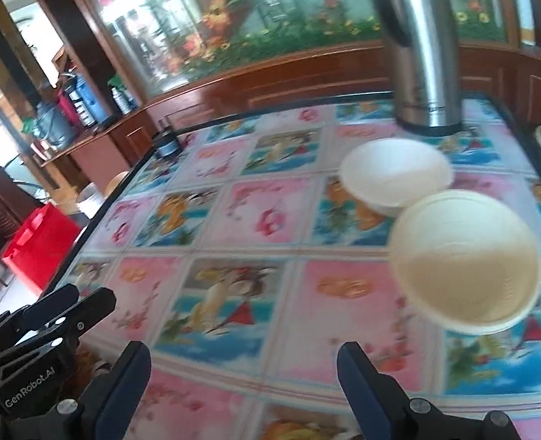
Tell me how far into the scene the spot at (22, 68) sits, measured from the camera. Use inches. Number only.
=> 55.4
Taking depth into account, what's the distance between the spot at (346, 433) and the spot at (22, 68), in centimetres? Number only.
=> 253.6
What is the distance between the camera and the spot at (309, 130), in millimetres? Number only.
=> 492
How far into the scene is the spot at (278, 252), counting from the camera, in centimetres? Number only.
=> 31.4
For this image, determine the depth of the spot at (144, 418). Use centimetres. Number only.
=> 21.0
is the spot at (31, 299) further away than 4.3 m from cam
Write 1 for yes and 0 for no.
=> 0
